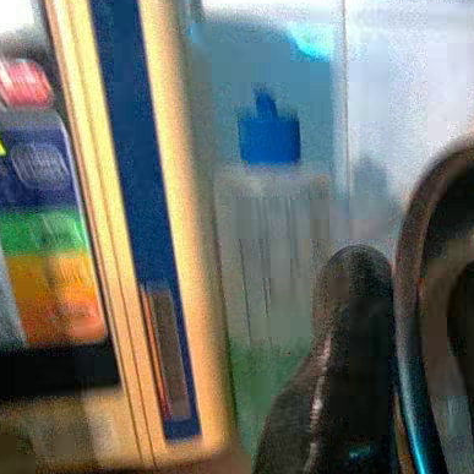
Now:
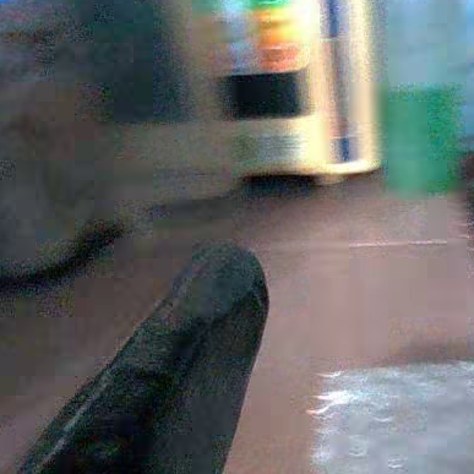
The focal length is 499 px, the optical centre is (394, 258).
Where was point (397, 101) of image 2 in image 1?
[249, 361]
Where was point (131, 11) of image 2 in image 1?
out of view
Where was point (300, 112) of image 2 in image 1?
[101, 389]
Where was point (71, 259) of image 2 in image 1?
out of view
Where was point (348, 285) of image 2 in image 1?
out of view
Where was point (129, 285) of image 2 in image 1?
out of view
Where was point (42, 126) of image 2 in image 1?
out of view
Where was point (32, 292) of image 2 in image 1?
out of view
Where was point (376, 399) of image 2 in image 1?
out of view
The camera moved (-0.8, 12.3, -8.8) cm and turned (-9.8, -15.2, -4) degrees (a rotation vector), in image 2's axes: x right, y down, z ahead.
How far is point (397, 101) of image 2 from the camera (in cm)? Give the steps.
In image 1: (249, 361)
Lens distortion: small
With the camera's turn undone = (249, 361) rotated by (9.8, 15.2, 4) degrees = (383, 266)
Disparity in y = 266 - 101 = 165 px
Pixels from centre = 266 - 258 = 8 px
Depth = (focal length * move down - pixels from centre * move ahead) / disparity = (499 * 12.3 - 8 * (-8.8)) / 165 = (6137.7 - (-70.4)) / 165 = 6208.1 / 165 = 37.6 cm
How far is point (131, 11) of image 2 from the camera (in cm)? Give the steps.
In image 1: out of view, so can't triangulate
Depth ≈ 28.8 cm
